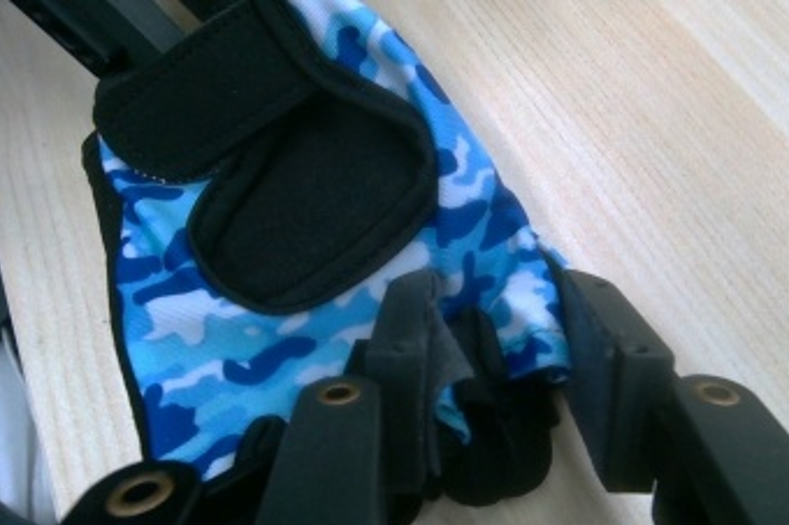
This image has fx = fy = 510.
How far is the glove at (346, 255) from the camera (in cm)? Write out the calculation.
Physical span ≈ 7.4 cm
Endpoints: (112, 297), (528, 224)
Span in the image = √((528 - 112)² + (297 - 224)²) = 422 px
Distance = focal length × physical span / span in the image = 510 × 7.4 / 422 = 8.9 cm
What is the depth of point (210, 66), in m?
0.087
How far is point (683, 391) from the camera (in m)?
0.065
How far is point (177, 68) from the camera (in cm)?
8.8
